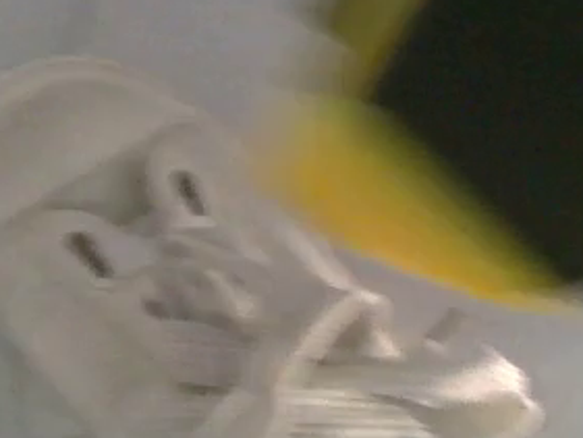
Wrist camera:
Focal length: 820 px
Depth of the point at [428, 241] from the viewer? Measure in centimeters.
It's roughly 8.4 cm from the lens.
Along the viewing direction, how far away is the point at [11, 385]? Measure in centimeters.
Its depth is about 27.5 cm.
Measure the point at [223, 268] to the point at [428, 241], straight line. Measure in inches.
My estimate is 6.3 in.
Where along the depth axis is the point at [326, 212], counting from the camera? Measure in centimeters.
About 9.2 cm from the camera.
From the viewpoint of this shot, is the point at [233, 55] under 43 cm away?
yep
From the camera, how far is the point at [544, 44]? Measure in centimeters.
About 6.5 cm.
